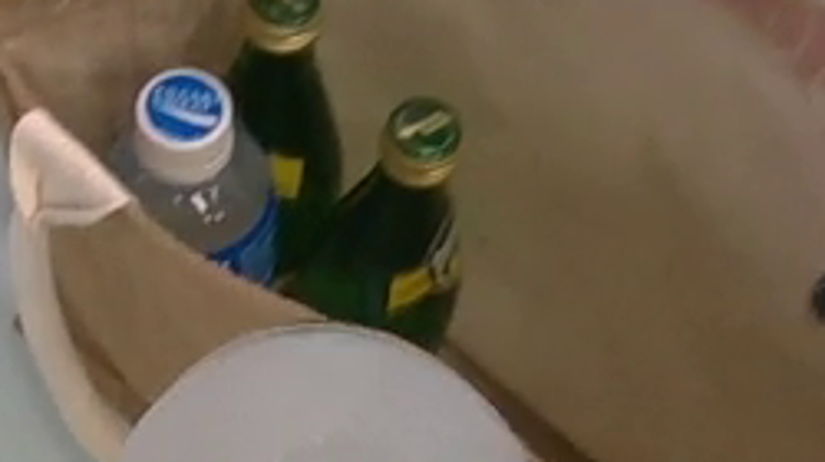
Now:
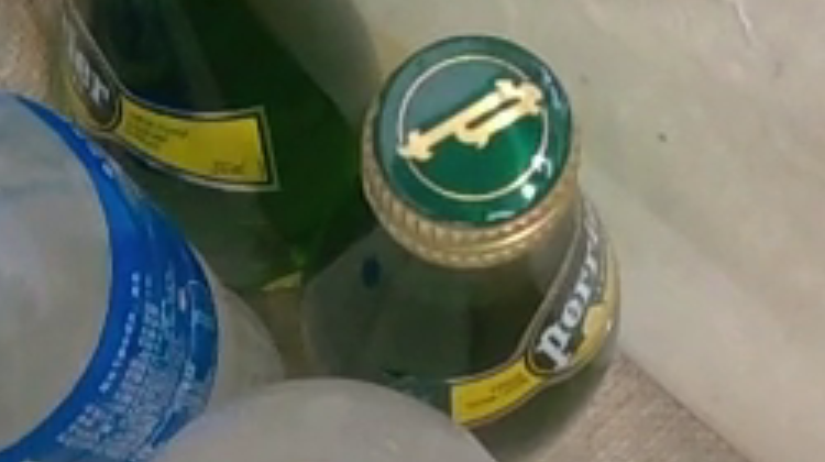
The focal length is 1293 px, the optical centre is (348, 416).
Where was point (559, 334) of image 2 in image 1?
[440, 259]
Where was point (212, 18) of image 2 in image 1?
[294, 108]
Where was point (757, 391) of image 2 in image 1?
[525, 355]
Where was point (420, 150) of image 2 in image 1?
[409, 133]
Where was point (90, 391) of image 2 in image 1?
[254, 236]
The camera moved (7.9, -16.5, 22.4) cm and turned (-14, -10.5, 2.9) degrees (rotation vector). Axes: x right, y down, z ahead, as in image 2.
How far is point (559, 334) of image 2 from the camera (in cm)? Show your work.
Same point in image 1: (440, 259)
Lens distortion: small
Without the rotation = (440, 259) rotated by (14, 10.5, -2.9) degrees = (682, -101)
Shift in y = -101 - 334 = -435 px
Pixels from centre = -101 - 416 = -517 px
Depth = (focal length * move down - pixels from centre * move ahead) / shift = (1293 * (-16.5) - (-517) * 22.4) / (-435) = (-21334.5 - (-11580.8)) / (-435) = -9753.7 / (-435) = 22.4 cm
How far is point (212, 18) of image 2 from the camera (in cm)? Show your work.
Same point in image 1: (294, 108)
Lens distortion: small
Without the rotation = (294, 108) rotated by (14, 10.5, -2.9) degrees = (514, -262)
Shift in x = 514 - 212 = 302 px
Pixels from centre = 514 - 348 = 166 px
Depth = (focal length * move right - pixels from centre * move ahead) / shift = (1293 * 7.9 - 166 * 22.4) / 302 = (10214.7 - 3718.4) / 302 = 6496.3 / 302 = 21.5 cm
